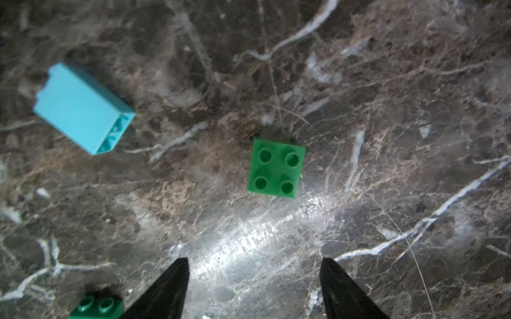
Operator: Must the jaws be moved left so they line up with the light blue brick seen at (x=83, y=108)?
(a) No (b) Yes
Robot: b
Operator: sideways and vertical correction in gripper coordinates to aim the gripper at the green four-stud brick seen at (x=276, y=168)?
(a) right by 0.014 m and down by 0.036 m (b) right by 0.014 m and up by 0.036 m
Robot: b
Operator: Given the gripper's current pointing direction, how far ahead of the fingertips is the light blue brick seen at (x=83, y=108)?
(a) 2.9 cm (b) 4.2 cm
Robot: b
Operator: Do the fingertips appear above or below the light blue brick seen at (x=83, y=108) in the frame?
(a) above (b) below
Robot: b
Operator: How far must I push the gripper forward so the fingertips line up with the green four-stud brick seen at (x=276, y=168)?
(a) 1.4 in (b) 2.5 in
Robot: a
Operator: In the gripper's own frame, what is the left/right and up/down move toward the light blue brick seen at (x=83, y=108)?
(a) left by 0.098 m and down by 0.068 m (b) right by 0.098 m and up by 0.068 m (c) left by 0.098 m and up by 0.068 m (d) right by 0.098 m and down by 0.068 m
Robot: c
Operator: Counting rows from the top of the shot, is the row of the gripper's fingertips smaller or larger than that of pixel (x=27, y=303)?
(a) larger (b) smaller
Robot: b
